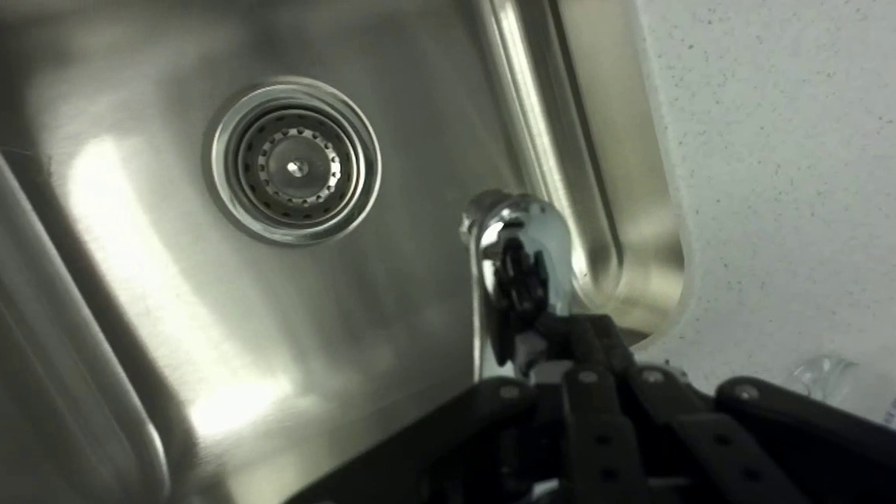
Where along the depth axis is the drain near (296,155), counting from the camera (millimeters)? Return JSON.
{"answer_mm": 407}
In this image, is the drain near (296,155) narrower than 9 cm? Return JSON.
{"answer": false}
